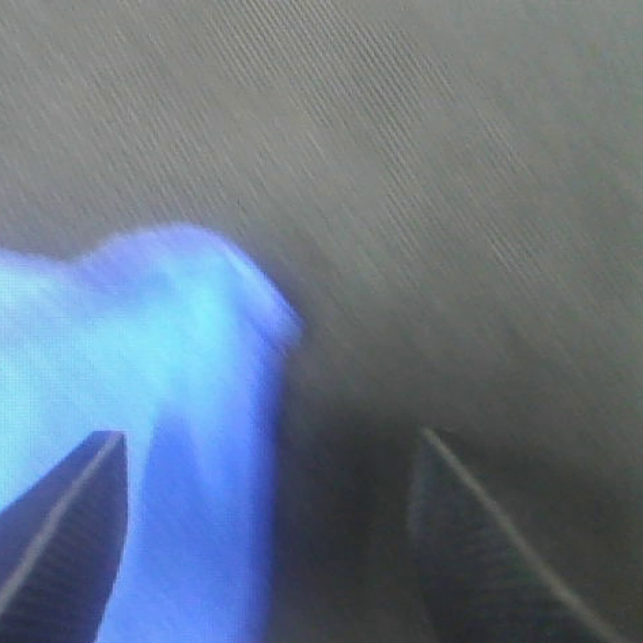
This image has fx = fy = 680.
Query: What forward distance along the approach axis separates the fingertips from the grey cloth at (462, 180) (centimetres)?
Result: about 6.6 cm
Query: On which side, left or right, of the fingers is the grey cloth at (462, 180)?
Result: right
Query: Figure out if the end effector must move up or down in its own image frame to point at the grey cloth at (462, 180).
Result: up
